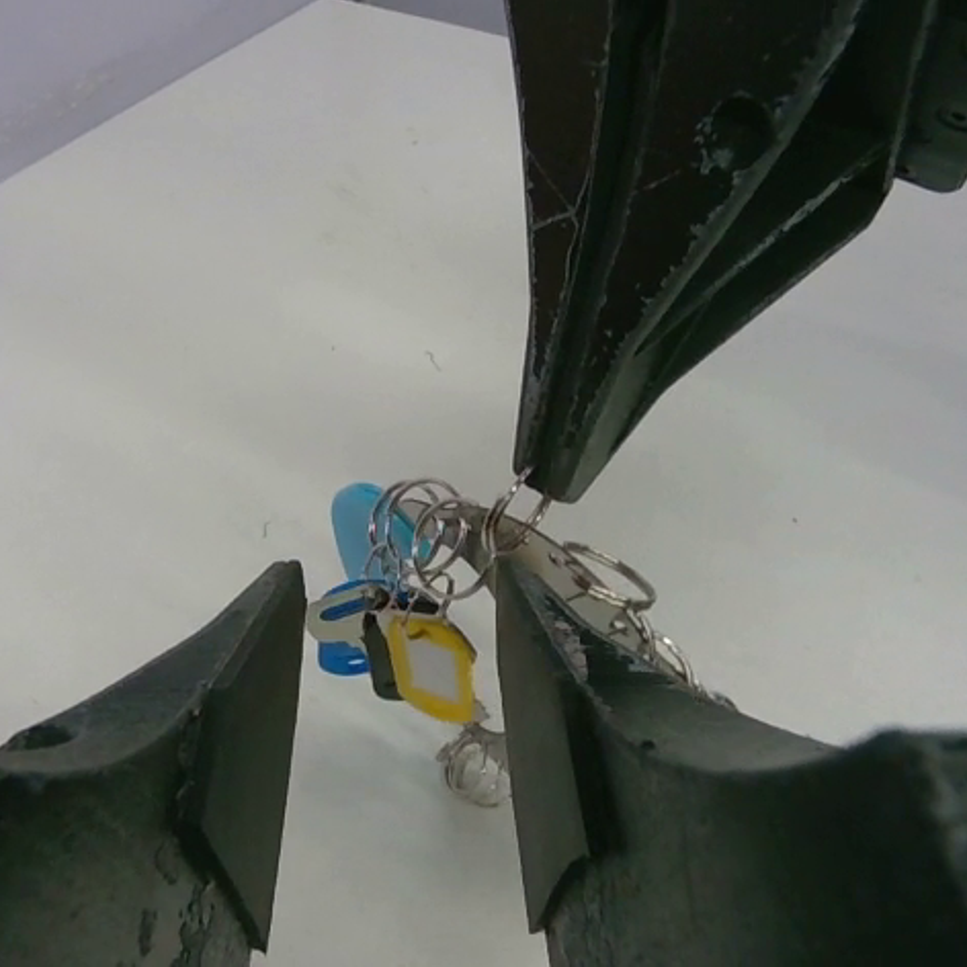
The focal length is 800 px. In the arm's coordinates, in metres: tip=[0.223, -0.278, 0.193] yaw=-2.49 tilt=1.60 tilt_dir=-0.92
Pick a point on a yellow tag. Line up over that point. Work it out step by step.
Yellow tag: pixel (431, 654)
Going straight down, the gripper lands at: (449, 855)
Gap right in the picture ≈ 0.003 m
Gap up in the picture ≈ 0.009 m
Picture right, in the arm's axes = (cos(yaw), sin(yaw)) = (cos(-2.49), sin(-2.49)) = (-0.795, -0.606)
Picture up, in the arm's axes = (-sin(yaw), cos(yaw)) = (0.606, -0.795)
Move = gap right × picture right + gap up × picture up = 0.003 × (-0.795, -0.606) + 0.009 × (0.606, -0.795) = (0.003, -0.009) m
Goal = tip + move = (0.223, -0.278) + (0.003, -0.009) = (0.226, -0.287) m
Distance to move = √(0.003² + (-0.009)²) = 0.009 m
Lined up before the move (within 0.02 m)? 0.009 < 0.02, so yes
